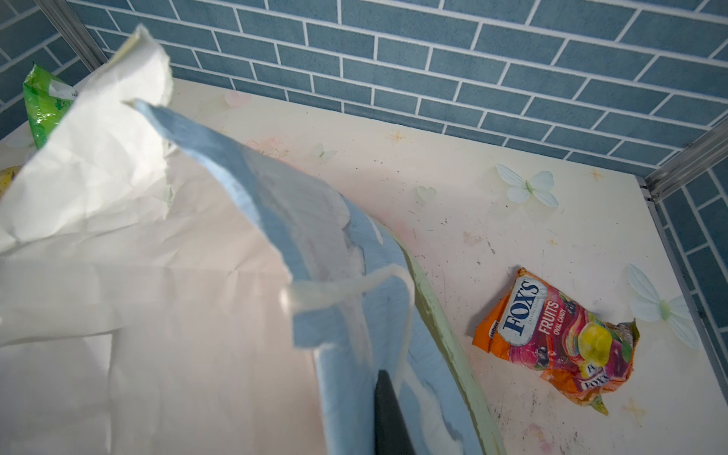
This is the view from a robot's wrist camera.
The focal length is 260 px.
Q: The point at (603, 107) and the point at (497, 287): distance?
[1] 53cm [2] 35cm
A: 2
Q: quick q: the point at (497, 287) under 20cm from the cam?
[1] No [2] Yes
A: 1
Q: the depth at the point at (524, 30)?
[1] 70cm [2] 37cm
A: 2
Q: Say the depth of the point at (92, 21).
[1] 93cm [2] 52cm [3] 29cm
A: 2
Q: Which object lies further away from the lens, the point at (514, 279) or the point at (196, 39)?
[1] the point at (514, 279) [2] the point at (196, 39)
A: 2
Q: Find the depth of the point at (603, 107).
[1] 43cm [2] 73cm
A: 1
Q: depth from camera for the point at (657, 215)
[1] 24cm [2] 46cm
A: 2
